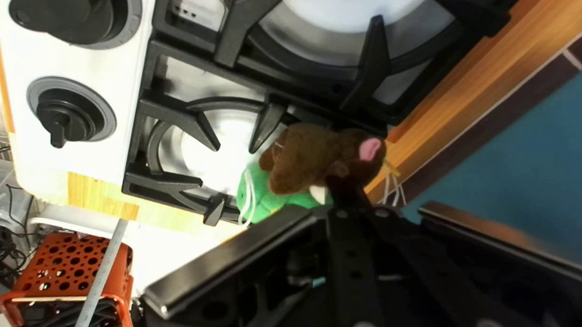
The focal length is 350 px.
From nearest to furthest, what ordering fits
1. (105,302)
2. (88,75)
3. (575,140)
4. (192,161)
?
(575,140) → (88,75) → (192,161) → (105,302)

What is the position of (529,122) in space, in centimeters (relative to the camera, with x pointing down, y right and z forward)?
(-1.8, 10.5, 15.3)

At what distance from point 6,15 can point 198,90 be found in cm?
9.4

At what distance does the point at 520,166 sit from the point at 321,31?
10.7cm

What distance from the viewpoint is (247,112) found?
0.620 feet

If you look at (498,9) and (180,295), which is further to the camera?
(498,9)

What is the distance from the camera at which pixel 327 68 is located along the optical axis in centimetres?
16.4

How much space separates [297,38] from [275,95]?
0.031 meters

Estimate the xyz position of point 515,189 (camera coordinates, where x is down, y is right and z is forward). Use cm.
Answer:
(1.2, 10.0, 15.5)

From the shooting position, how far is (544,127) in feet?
0.480

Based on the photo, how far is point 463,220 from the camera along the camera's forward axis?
11.7cm

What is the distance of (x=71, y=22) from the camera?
5.63 inches

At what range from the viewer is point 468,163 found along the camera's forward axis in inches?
7.05

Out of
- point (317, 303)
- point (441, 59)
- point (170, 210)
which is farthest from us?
point (170, 210)

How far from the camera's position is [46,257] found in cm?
91.8

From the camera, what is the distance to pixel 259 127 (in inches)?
7.35

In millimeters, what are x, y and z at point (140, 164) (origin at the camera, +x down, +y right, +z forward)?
(1, -98, 226)

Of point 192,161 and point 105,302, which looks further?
point 105,302

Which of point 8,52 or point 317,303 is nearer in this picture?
point 317,303

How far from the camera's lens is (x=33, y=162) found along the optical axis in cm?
24.0

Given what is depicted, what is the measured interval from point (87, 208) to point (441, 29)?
31.6 centimetres

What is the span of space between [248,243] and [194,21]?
0.370ft

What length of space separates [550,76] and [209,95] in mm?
179
